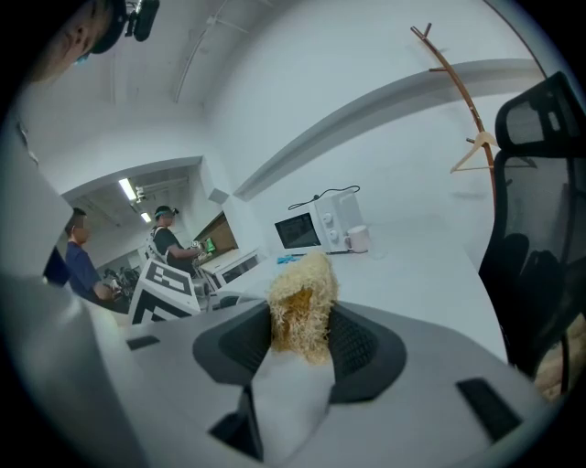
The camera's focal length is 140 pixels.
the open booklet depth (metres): Not visible
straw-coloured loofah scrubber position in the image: (x=301, y=307)
